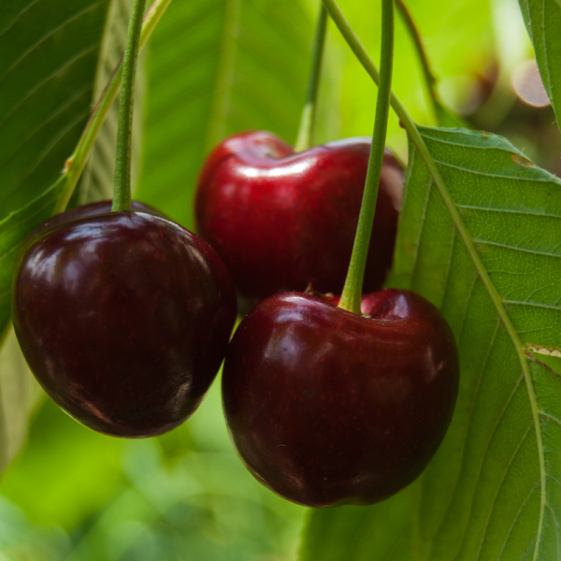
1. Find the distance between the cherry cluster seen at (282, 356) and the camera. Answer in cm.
The camera is 10.6 cm from the cherry cluster seen at (282, 356).
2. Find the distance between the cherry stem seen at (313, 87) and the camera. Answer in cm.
The camera is 14.5 cm from the cherry stem seen at (313, 87).
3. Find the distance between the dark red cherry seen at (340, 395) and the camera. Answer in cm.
The camera is 10.4 cm from the dark red cherry seen at (340, 395).
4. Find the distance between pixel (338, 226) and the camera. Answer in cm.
The camera is 12.4 cm from pixel (338, 226).
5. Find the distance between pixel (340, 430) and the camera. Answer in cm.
The camera is 10.5 cm from pixel (340, 430).
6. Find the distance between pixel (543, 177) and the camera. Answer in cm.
The camera is 11.7 cm from pixel (543, 177).
